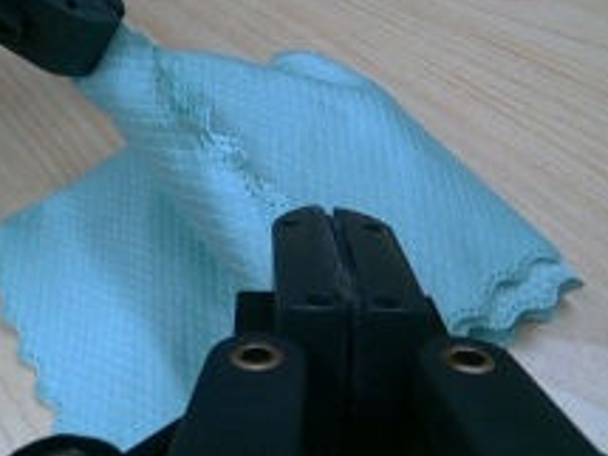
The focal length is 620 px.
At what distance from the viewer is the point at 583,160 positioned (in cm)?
19.3

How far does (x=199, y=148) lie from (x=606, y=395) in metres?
0.11

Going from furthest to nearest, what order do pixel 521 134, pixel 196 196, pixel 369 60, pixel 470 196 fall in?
pixel 369 60, pixel 521 134, pixel 470 196, pixel 196 196

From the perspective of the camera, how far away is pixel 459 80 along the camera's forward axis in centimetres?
21.8

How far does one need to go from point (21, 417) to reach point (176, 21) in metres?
0.17

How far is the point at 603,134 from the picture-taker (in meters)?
0.20

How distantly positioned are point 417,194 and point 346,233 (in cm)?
6.1

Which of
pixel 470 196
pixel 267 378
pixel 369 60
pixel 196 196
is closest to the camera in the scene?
pixel 267 378

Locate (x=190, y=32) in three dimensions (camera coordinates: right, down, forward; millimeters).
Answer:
(-46, -79, 248)

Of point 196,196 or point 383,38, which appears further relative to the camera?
point 383,38

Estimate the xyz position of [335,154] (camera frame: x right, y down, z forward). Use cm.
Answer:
(0.8, -1.9, 15.7)

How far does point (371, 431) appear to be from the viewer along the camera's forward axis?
77mm

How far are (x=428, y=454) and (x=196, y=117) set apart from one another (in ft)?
0.29

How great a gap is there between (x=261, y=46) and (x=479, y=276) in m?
0.14

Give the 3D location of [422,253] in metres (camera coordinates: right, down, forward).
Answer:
(0.027, 0.006, 0.140)

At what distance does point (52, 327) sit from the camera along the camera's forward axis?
0.17 metres

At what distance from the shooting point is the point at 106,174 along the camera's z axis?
0.20m

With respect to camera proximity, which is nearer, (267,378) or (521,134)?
(267,378)

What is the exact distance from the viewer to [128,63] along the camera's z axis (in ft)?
0.51

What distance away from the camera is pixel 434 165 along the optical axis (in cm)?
15.9

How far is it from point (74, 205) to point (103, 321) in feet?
0.15

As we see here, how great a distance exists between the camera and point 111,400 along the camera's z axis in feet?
0.52

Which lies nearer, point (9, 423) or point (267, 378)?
point (267, 378)
